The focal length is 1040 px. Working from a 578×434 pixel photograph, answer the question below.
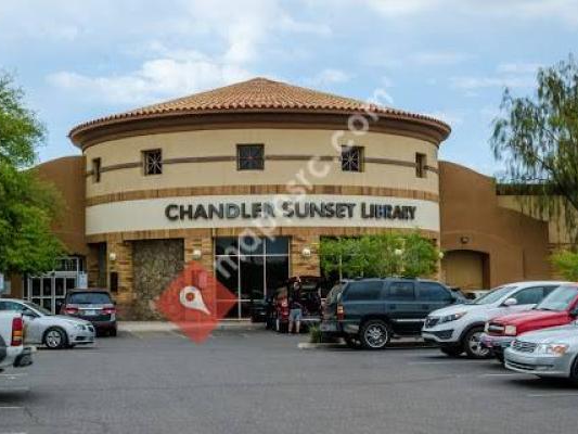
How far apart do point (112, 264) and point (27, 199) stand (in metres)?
4.58

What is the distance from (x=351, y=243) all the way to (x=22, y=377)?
20.7m

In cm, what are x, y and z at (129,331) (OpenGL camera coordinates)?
(-561, -403, -3644)

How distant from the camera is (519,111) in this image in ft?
150

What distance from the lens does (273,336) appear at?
3243 cm

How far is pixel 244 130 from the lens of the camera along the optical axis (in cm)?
4080

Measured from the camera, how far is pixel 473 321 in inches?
859

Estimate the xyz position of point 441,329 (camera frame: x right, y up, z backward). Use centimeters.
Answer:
(325, -239, -2207)

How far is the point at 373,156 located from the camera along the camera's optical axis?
4185 cm

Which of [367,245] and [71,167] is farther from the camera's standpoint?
[71,167]

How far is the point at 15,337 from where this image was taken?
14.8 m

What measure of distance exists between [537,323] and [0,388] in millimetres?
9187

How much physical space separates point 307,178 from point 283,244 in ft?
9.16

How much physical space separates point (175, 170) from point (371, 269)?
30.2 feet

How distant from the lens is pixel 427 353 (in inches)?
949

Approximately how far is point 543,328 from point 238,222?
76.0 feet

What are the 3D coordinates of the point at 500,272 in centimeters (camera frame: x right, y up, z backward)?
(954, -252, -4689)

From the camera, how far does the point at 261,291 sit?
135 ft

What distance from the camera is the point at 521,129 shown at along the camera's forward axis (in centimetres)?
4552

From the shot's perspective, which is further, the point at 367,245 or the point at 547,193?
the point at 547,193
